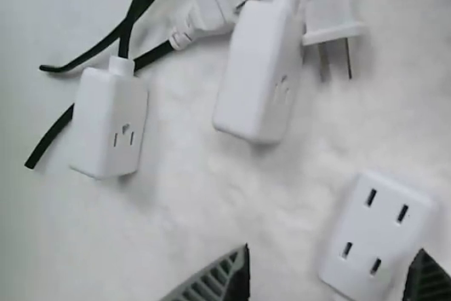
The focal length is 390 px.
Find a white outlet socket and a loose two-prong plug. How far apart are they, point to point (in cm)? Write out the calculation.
White outlet socket: pixel (374, 237), depth ~ 14.5 cm
Loose two-prong plug: pixel (332, 24), depth ~ 13.7 cm
Difference in the image plane ~ 7.8 cm
Depth difference = 14.5 - 13.7 = 0.8 cm
Straight-line distance = sqrt(difference in the image plane**2 + depth difference**2) = sqrt(7.8**2 + 0.8**2) = 7.8 cm
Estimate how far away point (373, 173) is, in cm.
14.1
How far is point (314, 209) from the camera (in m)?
0.15
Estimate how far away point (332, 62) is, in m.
0.14
